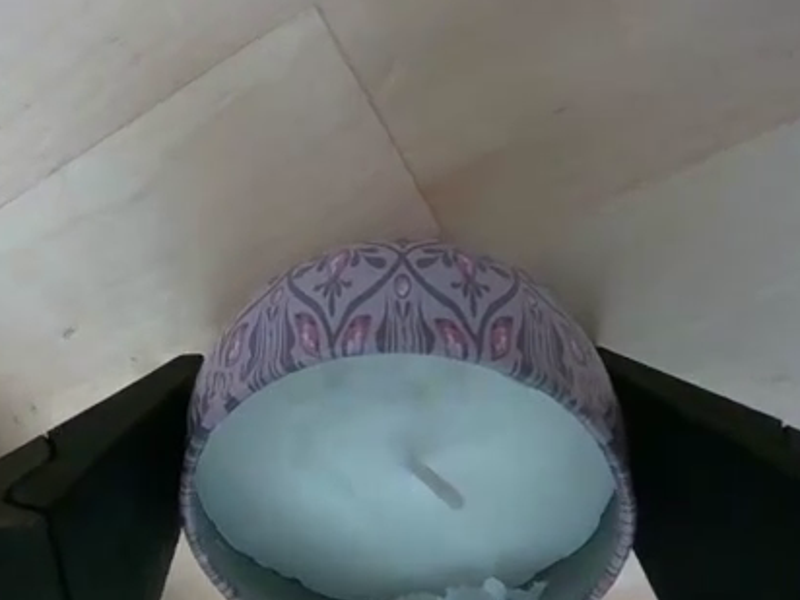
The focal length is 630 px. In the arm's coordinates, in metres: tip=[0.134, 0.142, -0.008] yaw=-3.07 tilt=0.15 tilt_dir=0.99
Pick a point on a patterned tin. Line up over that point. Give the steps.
Patterned tin: at (402, 441)
Spot straight below the gripper: (383, 372)
Offset right in the image ≈ 0.003 m
Offset up in the image ≈ 0.005 m (as if seen from straight overhead; perspective puts the point's pixel below the landing spot)
Image right, in the arm's axes = (cos(yaw), sin(yaw)) = (cos(-3.07), sin(-3.07)) = (-0.997, -0.072)
Image up, in the arm's axes = (-sin(yaw), cos(yaw)) = (0.072, -0.997)
Move = offset right · image right + offset up · image up = 0.003 · (-0.997, -0.072) + 0.005 · (0.072, -0.997) = (-0.003, -0.005) m
Target = tip + move = (0.134, 0.142) + (-0.003, -0.005) = (0.131, 0.137) m
Length of the move = √((-0.003)² + (-0.005)²) = 0.006 m
Lined up before moving (within 0.02 m)? 0.006 < 0.02, so yes
